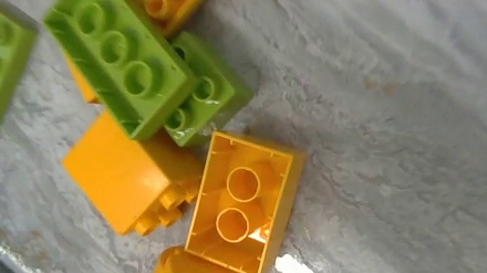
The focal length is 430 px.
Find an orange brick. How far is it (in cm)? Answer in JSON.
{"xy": [138, 182], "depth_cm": 15.9}
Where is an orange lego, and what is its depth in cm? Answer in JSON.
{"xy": [251, 175], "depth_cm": 16.2}
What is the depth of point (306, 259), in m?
0.177
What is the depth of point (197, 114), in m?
0.163
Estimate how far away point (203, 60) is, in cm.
16.1
